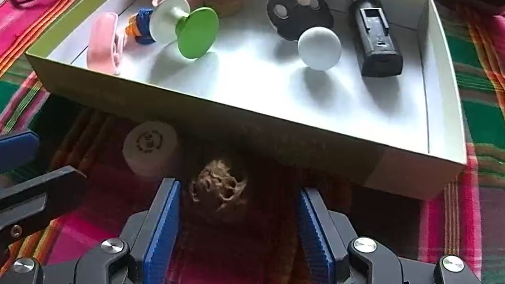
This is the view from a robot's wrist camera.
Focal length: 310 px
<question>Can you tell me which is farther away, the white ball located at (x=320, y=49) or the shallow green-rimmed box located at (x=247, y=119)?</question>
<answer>white ball</answer>
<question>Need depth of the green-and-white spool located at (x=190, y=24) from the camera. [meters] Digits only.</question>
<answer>0.173</answer>
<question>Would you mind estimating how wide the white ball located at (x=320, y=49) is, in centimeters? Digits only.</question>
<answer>2.5</answer>
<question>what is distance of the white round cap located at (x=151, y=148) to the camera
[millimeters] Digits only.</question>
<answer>133</answer>
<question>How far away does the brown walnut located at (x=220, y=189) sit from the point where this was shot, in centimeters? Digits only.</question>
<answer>11.2</answer>
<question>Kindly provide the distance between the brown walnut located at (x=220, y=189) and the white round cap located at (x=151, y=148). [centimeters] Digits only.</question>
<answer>4.0</answer>
